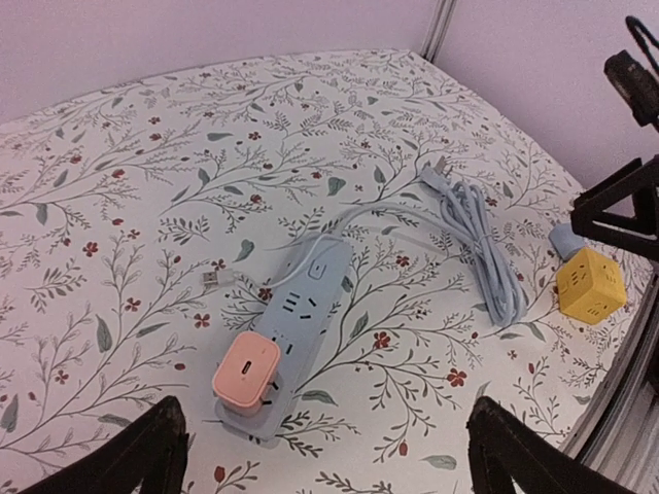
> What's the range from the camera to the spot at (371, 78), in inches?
23.0 inches
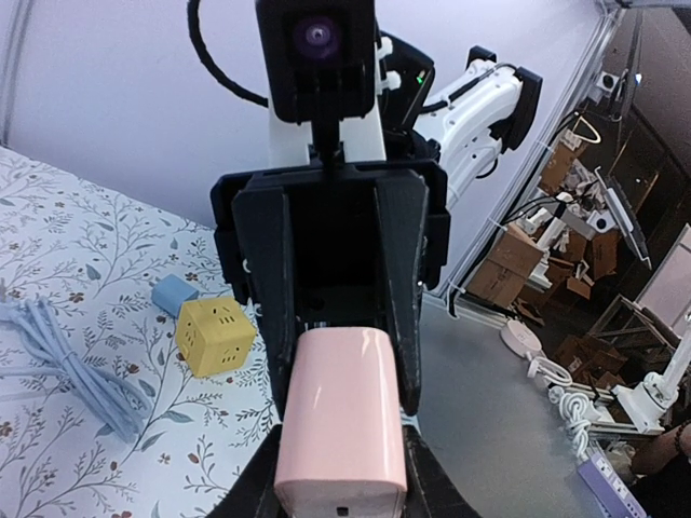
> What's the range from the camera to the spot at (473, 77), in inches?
13.2 inches
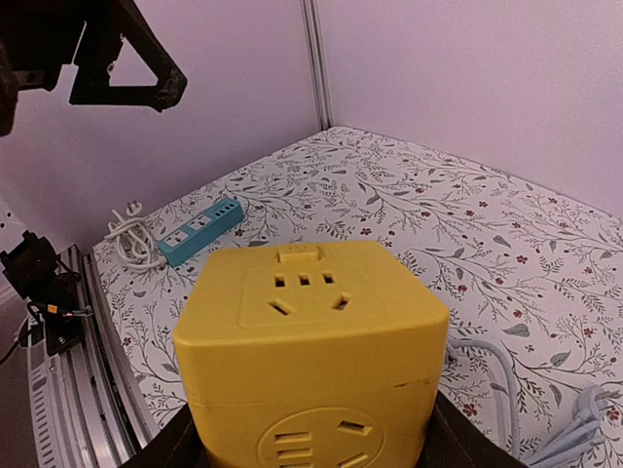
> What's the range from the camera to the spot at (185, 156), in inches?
27.9 inches
